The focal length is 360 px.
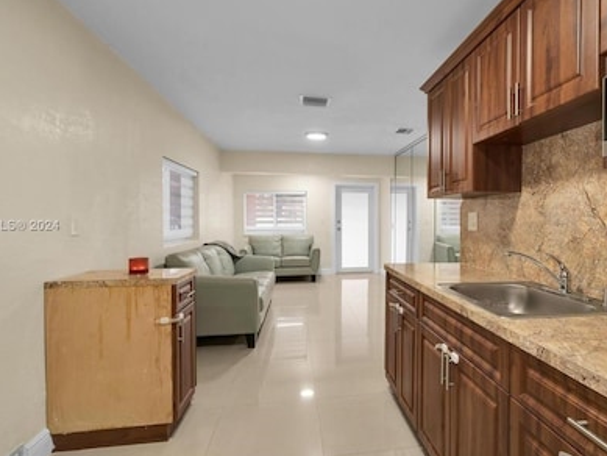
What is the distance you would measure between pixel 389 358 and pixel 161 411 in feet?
4.83

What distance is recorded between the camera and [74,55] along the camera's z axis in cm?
255

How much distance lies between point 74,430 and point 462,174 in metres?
2.72

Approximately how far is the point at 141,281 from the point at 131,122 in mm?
1736

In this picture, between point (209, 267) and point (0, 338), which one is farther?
point (209, 267)

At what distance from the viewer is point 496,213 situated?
2239mm

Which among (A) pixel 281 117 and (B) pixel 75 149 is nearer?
(B) pixel 75 149

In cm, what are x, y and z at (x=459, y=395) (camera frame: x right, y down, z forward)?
(67, 71, 142)

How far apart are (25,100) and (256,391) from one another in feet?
7.51

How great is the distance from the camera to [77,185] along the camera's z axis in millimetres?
2555

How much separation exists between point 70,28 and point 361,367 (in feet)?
10.6

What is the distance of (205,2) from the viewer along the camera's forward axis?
2273 millimetres

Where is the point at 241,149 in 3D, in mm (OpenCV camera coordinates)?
(-1091, -1512, 7114)

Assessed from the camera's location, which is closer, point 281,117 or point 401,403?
point 401,403

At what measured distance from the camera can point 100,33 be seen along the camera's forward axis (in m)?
2.79

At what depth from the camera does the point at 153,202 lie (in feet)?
12.8

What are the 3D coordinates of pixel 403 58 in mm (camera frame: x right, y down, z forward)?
(840, -1378, 2796)

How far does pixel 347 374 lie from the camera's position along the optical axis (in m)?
2.97

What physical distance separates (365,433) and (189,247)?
3.76m

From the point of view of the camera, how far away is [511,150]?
201 cm

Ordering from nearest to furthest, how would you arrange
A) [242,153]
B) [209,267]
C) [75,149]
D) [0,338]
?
[0,338], [75,149], [209,267], [242,153]

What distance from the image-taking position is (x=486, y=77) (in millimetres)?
1804

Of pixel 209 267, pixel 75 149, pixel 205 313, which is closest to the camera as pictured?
pixel 75 149
